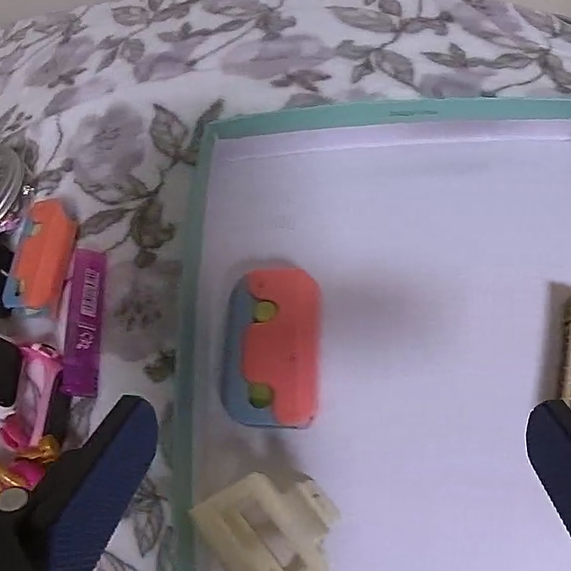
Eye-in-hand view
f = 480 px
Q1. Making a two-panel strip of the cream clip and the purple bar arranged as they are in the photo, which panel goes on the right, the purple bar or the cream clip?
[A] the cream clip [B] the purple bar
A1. [A]

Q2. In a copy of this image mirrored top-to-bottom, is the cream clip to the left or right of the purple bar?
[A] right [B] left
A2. [A]

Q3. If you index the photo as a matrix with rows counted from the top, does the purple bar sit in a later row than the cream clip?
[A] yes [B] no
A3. [B]

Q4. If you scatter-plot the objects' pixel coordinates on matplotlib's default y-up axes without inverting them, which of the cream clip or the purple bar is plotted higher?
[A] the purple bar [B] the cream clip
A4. [B]

